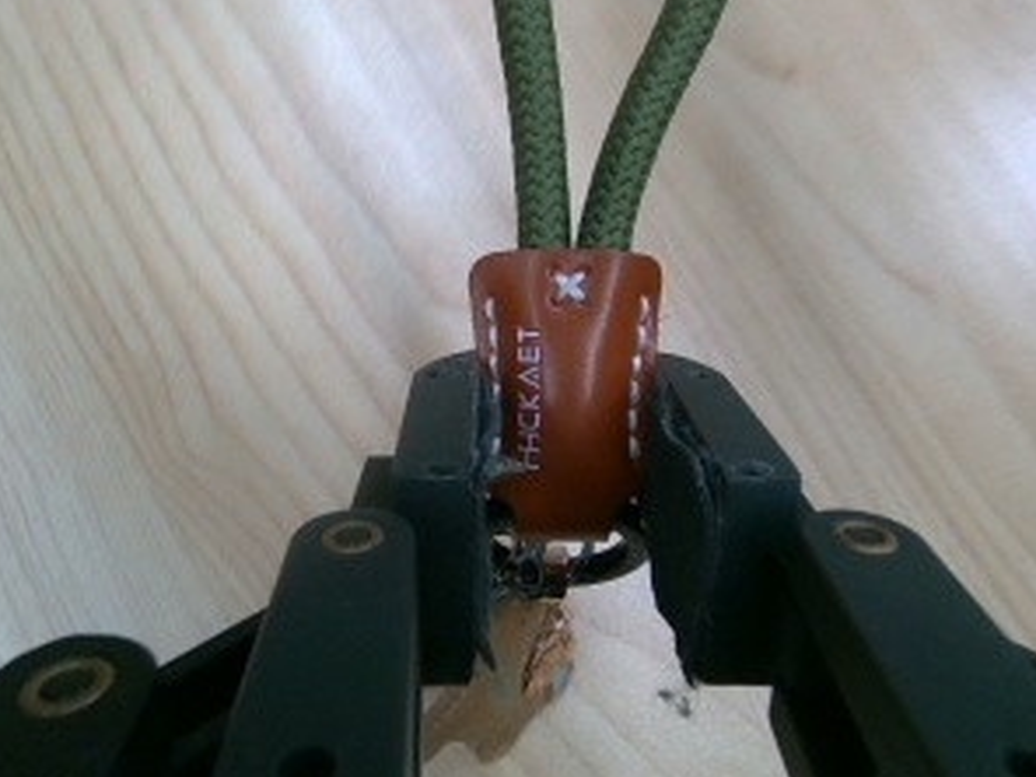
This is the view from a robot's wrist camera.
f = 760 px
Q: Reading the image from its top edge downward, does the green lanyard come before the brown leather tag seen at (561, 299)?
Options: yes | no
A: yes
Q: In a Cartesian frame with y pointing up over the image, would subtracting the y of the green lanyard from the y of the brown leather tag seen at (561, 299) give a positive or negative number?
Options: negative | positive
A: negative
Q: Suppose the image is mirrored so that its left and right trade places. Is the green lanyard then on the left or right side?
Options: right | left
A: left
